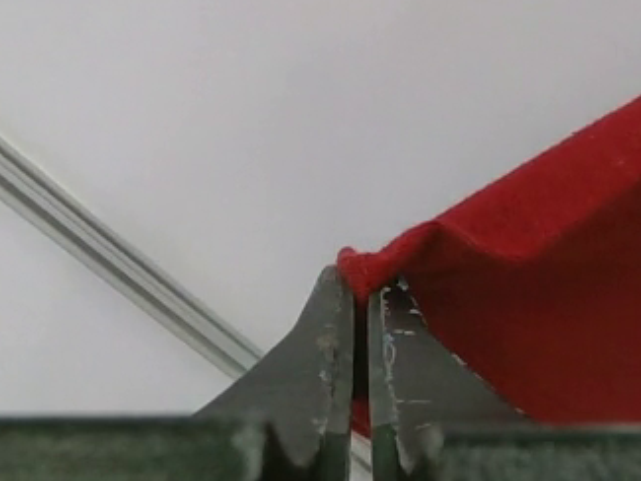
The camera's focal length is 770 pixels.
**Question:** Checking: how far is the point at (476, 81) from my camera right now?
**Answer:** 27.4 inches

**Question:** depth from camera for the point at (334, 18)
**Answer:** 25.6 inches

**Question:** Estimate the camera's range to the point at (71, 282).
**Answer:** 28.4 inches

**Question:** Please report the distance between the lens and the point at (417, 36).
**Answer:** 26.2 inches

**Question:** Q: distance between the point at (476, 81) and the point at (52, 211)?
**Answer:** 15.7 inches

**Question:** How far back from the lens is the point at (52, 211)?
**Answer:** 27.6 inches

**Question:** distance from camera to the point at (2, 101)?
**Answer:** 26.0 inches

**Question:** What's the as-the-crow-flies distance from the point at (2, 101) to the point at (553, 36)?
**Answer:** 19.0 inches

